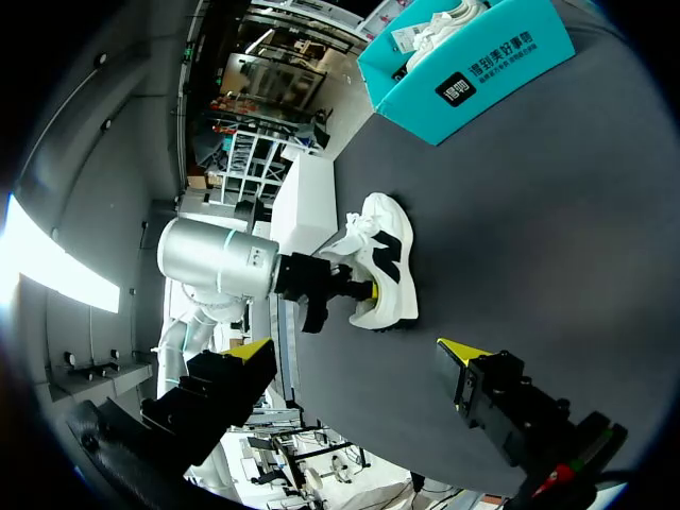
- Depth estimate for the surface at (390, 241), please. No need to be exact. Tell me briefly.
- I'd estimate 413mm.
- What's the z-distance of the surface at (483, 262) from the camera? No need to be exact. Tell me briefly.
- That's 299mm.
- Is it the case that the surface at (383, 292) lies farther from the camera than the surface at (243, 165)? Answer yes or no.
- No.
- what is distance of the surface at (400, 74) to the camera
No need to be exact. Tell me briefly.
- The depth is 439mm.
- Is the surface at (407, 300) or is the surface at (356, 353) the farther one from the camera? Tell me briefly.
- the surface at (356, 353)
